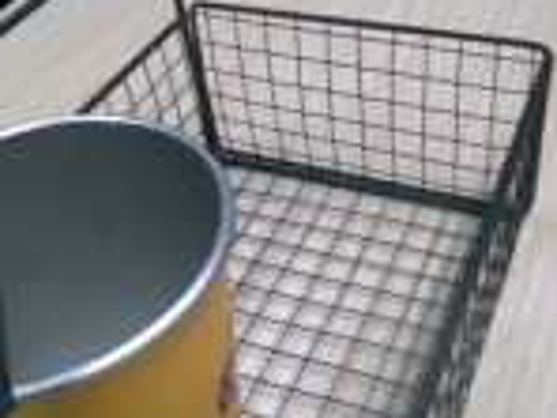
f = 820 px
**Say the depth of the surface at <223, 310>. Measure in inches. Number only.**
6.9

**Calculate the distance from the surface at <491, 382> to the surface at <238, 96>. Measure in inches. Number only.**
8.2

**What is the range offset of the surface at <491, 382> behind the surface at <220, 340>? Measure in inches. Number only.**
3.7

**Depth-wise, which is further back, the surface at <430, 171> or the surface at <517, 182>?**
surface at <430, 171>

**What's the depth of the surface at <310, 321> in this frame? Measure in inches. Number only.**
11.7

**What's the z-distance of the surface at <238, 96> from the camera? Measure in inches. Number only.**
16.4

